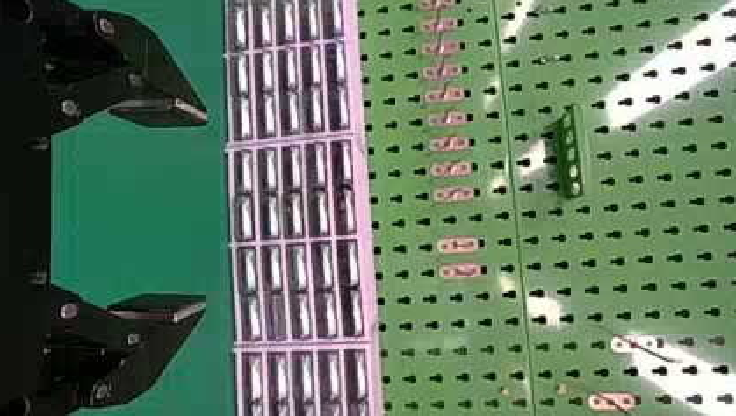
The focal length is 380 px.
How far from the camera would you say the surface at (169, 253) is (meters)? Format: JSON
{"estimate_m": 0.485}
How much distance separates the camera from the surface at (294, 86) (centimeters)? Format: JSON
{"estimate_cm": 64.0}
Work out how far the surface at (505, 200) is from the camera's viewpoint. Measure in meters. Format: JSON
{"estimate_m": 0.728}
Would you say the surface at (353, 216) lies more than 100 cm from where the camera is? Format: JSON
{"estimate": false}
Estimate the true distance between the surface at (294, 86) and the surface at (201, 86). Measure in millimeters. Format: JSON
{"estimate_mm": 145}
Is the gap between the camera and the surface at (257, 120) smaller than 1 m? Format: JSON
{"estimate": true}
